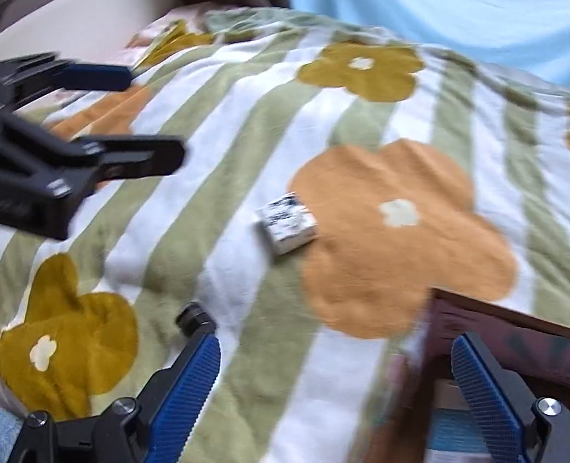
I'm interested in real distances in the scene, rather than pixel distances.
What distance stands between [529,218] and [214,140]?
44.8 centimetres

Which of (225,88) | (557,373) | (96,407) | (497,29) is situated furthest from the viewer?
(497,29)

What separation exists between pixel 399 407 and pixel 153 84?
629 mm

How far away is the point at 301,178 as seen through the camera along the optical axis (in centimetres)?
43.1

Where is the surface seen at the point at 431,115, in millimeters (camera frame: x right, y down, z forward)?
(240, -200, 505)

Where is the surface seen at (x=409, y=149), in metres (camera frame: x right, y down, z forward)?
(0.167, -0.114, 0.429)

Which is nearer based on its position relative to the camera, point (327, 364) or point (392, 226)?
point (327, 364)

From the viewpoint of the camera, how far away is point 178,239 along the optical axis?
387 millimetres

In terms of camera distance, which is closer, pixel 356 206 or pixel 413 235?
pixel 413 235

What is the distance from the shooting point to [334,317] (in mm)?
315

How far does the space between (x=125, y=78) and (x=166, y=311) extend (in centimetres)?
24.4

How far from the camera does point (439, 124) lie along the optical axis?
487 millimetres

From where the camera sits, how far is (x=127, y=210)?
43.3 centimetres

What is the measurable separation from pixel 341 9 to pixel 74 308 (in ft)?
3.728

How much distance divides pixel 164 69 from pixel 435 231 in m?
0.576

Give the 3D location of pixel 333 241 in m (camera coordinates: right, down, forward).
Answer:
(0.051, 0.011, 0.358)

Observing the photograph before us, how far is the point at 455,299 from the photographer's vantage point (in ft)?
0.628

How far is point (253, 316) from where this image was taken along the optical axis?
33.3cm

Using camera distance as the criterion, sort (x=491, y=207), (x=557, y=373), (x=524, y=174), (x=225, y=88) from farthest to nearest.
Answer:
(x=225, y=88), (x=524, y=174), (x=491, y=207), (x=557, y=373)

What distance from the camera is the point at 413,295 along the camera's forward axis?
0.994 ft

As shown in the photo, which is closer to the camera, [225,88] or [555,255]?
[555,255]

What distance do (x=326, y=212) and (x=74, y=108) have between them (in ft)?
1.891

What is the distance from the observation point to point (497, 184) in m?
0.384
